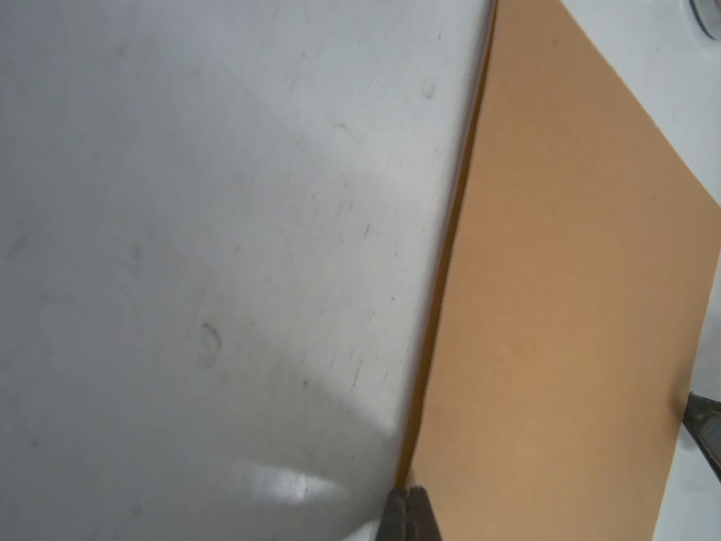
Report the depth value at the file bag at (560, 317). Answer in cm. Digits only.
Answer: 12.9
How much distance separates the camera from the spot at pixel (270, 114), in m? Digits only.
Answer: 0.074
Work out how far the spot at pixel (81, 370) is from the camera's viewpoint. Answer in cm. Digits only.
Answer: 6.1
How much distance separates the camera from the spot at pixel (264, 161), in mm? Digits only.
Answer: 74
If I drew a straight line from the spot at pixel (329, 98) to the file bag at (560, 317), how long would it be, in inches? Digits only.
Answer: 4.4
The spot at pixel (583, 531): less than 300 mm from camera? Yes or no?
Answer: yes
